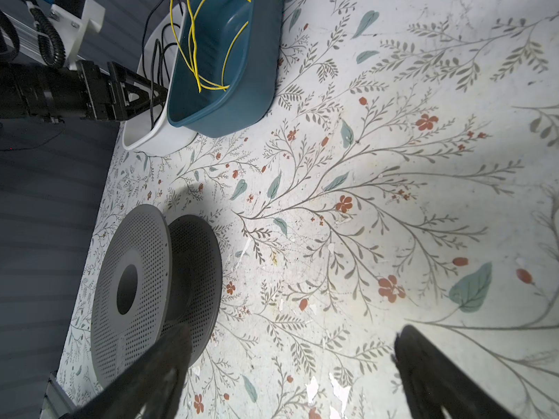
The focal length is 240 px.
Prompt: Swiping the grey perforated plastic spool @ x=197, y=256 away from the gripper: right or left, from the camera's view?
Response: left

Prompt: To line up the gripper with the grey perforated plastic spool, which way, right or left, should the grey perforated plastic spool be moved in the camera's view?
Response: right

